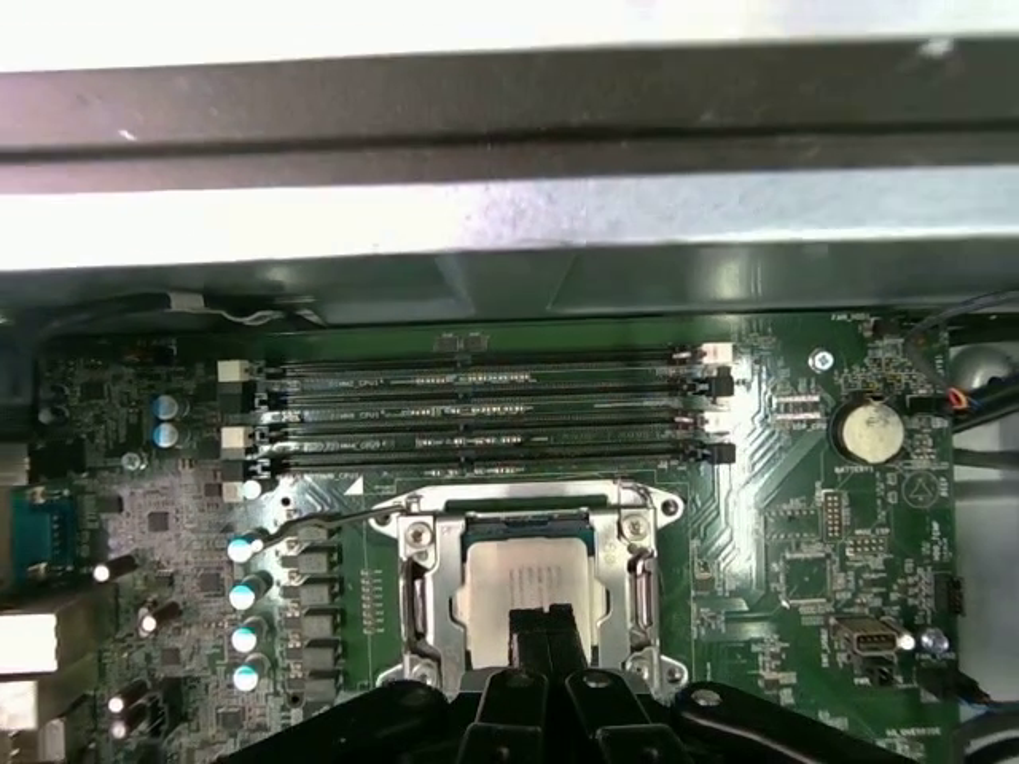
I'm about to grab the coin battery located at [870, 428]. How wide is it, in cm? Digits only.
2.3
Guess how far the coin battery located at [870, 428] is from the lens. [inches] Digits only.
8.0
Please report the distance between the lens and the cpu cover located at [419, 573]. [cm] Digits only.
20.5
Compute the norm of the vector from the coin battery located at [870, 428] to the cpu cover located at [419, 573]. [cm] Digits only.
15.3
